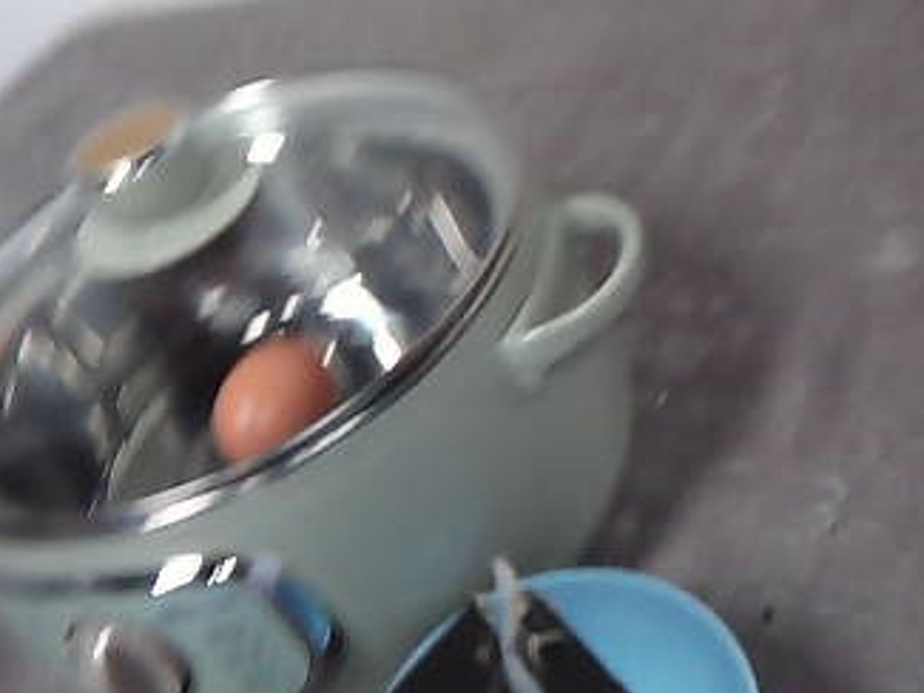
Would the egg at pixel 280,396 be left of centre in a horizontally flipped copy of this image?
no
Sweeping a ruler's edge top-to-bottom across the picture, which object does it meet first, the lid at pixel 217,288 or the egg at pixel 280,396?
the lid
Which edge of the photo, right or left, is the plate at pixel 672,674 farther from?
left
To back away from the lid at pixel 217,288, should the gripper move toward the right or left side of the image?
right
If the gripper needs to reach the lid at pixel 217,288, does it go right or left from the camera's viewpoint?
left
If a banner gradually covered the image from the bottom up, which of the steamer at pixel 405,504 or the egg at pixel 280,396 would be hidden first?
the steamer
